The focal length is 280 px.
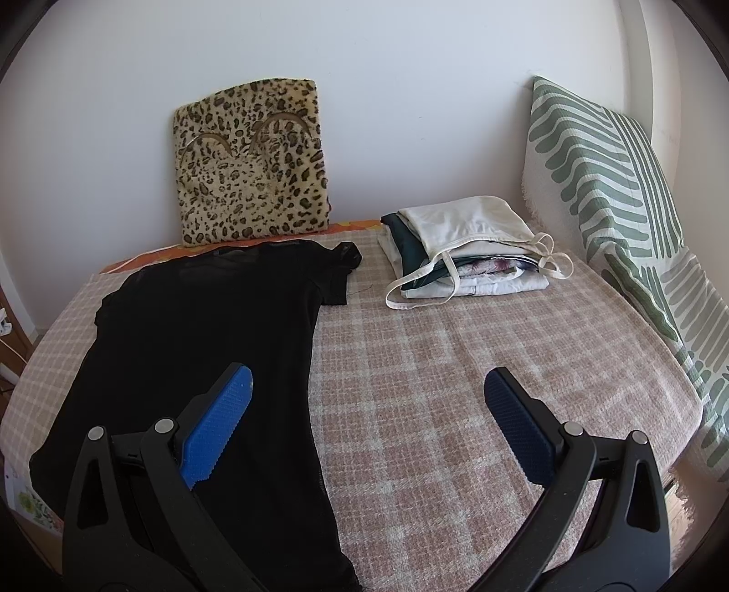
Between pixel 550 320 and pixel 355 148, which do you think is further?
pixel 355 148

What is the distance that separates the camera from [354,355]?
0.286 meters

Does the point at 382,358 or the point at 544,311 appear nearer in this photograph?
the point at 382,358

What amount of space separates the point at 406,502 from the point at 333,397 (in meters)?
0.117

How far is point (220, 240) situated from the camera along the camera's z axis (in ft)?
1.835

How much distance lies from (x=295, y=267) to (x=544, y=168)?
2.034 feet

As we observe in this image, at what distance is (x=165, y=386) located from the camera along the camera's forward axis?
0.229 meters

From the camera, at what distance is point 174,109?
46.2 cm

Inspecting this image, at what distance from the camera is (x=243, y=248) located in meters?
0.492

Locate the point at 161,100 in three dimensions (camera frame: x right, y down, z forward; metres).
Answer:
(-0.508, -0.468, 0.439)

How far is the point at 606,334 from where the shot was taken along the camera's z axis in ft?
0.893

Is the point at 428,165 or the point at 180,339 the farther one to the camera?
the point at 428,165

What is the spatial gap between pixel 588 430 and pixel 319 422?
0.831ft

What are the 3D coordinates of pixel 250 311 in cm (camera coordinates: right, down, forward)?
(-14.5, 2.8, 33.3)

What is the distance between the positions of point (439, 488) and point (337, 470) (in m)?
0.079

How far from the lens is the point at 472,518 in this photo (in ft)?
0.464

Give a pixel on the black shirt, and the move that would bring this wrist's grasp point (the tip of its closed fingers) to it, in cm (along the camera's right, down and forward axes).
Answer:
(200, 337), offset (-20.1, 2.2, 16.4)

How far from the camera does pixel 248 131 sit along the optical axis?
1.625 feet
